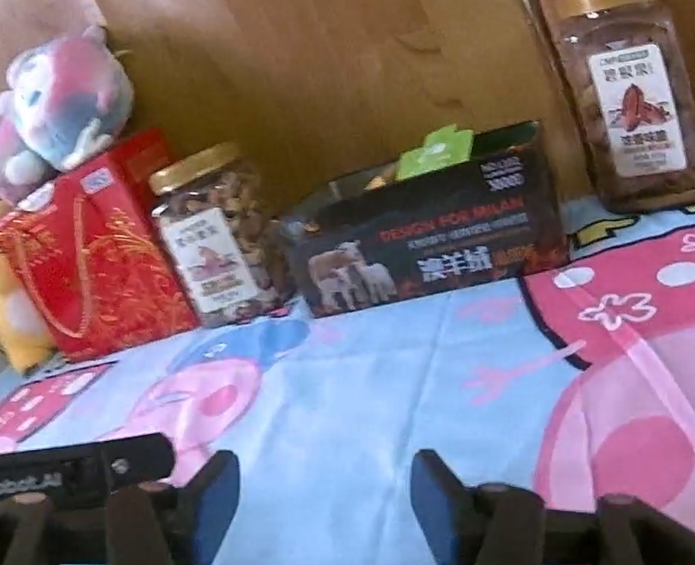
**Question:** What depth would a depth sensor at the camera report for point (x=582, y=428)? (in centimeters) Leave out the unit.
**Answer:** 21.2

**Question:** Depth reading at point (x=78, y=363)? (in centimeters) Leave out the unit.
**Answer:** 59.0

**Question:** Please report the distance between the lens and point (x=155, y=428). (in centimeters) Leave out the unit.
**Answer:** 36.4

**Question:** depth from camera for point (x=514, y=499)
(in centimeters) Leave out the unit.
**Answer:** 8.7

**Question:** How far back from the lens is point (x=461, y=59)? (in centimeters) Leave out the unit.
**Answer:** 49.3

**Question:** Quick sanity check: point (x=408, y=270) more than 20 centimeters out from the camera? Write 1 for yes and 0 for no.
**Answer:** 1

